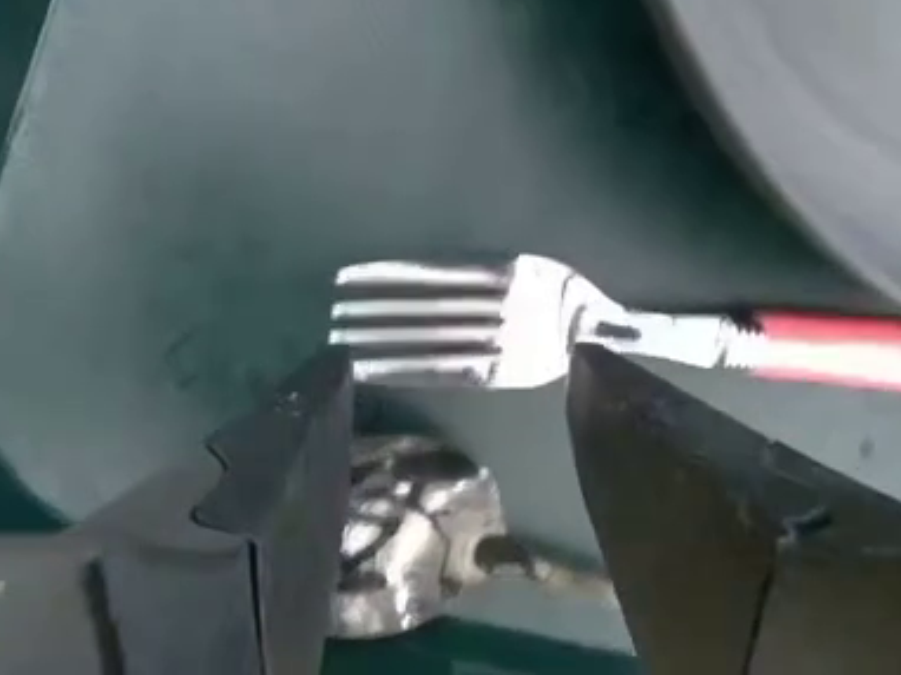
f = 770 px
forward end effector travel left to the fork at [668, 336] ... 5.4 centimetres.
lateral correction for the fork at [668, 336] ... Right.
